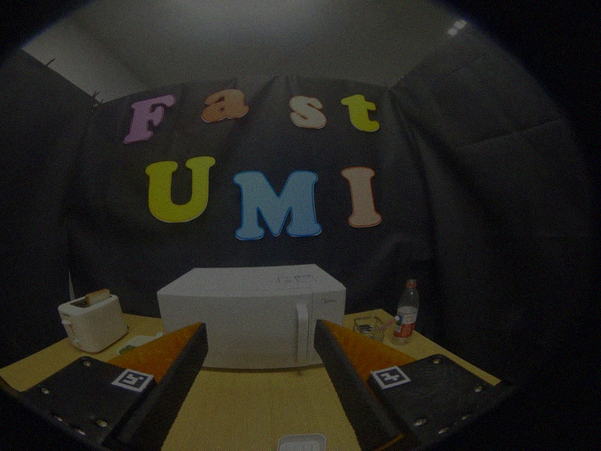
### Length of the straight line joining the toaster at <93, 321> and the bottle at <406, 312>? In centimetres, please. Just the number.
83.8

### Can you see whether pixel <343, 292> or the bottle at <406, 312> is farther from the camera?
bottle at <406, 312>

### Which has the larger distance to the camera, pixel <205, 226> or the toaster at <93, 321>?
pixel <205, 226>

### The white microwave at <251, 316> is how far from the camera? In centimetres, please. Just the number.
41.1

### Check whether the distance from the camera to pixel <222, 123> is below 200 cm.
Yes.

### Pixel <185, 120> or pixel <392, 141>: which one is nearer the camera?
pixel <185, 120>

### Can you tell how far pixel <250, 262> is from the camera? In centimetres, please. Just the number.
85.2

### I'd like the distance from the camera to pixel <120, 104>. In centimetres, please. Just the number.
76.6

